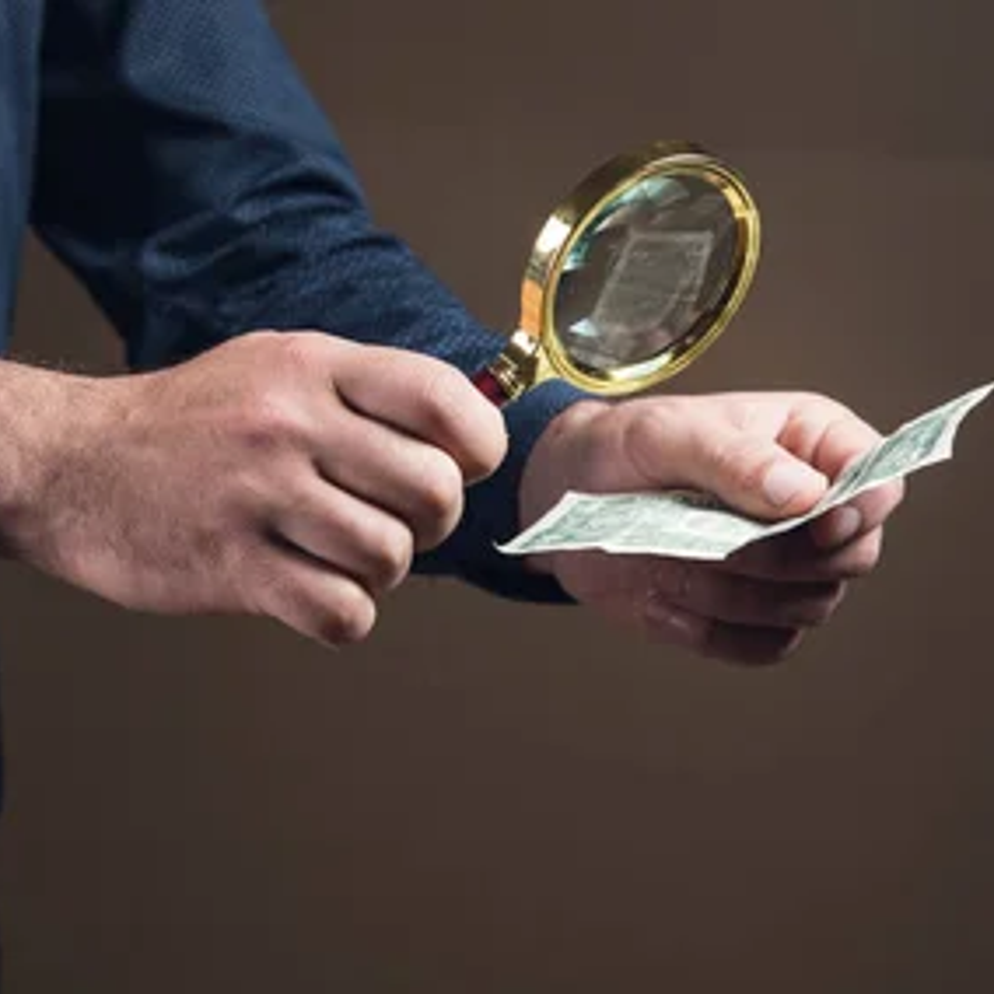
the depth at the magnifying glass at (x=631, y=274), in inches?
37.0 in
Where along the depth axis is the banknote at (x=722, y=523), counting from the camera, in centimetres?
93.7 cm
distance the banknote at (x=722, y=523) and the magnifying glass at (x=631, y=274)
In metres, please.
0.073 m
